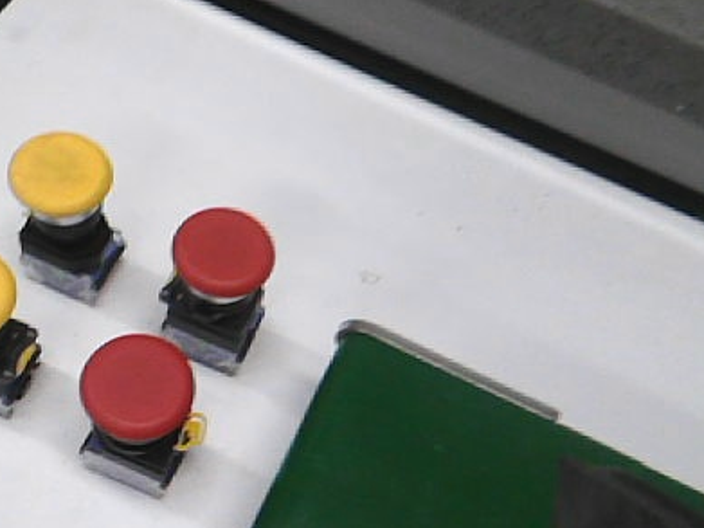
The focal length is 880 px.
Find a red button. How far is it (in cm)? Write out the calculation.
Pixel: (139, 375)
Edges: (80, 389), (193, 389)
Span in the image = 193 - 80 = 113 px
Physical span ≈ 3.7 cm
Depth = focal length · physical span / span in the image = 880 · 3.7 / 113 = 28.8 cm
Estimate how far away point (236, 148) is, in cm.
43.3
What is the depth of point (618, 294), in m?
0.419
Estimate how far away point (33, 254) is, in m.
0.363
